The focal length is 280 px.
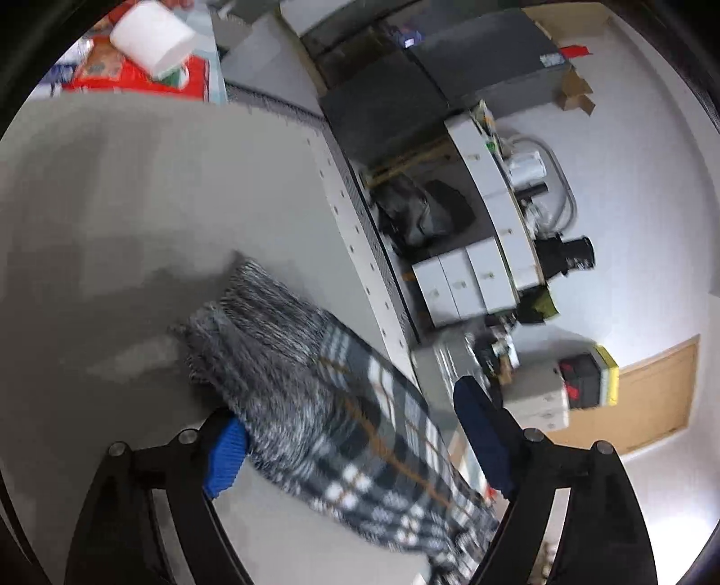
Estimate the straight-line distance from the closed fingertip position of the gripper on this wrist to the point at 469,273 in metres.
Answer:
1.267

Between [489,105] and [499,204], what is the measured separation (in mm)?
637

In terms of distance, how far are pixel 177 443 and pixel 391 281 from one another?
4.378 ft

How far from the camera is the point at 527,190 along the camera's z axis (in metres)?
1.043

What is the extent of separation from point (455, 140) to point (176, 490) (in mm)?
1402

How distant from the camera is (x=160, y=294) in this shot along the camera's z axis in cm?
9.5

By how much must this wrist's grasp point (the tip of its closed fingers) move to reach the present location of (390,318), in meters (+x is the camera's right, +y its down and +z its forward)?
(0.135, 0.016, 1.124)

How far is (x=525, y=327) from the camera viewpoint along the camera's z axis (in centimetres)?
157.2

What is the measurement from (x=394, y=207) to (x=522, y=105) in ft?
3.558

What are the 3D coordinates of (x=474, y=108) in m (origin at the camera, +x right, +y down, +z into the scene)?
(0.576, -1.012, 1.055)

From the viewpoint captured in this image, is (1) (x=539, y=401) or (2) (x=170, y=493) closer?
(2) (x=170, y=493)

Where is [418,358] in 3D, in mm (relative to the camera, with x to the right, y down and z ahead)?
(266, 239, 1261)

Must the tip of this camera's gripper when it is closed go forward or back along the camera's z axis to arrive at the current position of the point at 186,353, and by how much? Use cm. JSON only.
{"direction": "back", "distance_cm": 3.1}

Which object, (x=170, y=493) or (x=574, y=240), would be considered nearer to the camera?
(x=170, y=493)

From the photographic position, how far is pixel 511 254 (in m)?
1.139

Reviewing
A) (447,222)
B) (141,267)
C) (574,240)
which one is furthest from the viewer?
(447,222)

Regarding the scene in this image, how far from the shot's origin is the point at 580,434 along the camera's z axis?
149.2cm

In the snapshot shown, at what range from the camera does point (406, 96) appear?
3.685ft

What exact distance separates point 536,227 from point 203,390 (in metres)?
1.456

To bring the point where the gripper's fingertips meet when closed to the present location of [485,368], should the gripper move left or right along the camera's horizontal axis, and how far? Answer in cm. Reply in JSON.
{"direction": "right", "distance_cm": 55.2}

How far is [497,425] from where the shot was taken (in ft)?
0.240

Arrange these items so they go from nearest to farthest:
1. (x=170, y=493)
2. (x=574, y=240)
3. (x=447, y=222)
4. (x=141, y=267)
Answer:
(x=170, y=493)
(x=141, y=267)
(x=574, y=240)
(x=447, y=222)

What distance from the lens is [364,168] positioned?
1.478 meters

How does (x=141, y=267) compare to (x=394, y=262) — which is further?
(x=394, y=262)

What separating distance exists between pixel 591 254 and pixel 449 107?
988mm

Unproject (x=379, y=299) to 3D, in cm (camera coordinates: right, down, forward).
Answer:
(7.9, -3.3, 121.9)

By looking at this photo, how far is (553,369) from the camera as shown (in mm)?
1344
